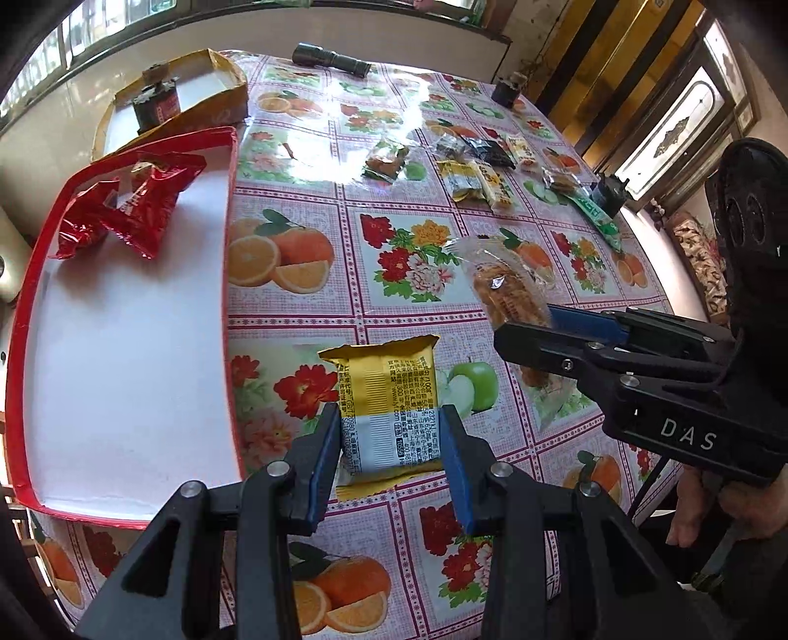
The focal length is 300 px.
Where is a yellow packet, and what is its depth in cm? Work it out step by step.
Location: (387, 383)
Edges: (378, 344), (393, 469)
Size in pixels = sqrt((393 - 378)^2 + (469 - 344)^2) = 126 px
Real size ≈ 5.1 cm
Depth = focal length * real size / size in pixels = 300 * 5.1 / 126 = 12.1 cm
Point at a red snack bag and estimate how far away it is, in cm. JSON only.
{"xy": [141, 221], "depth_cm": 14.5}
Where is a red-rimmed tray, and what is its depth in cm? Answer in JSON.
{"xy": [141, 332], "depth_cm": 14.8}
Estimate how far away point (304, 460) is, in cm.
8.3
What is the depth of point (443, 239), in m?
0.279
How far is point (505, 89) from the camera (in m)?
0.466
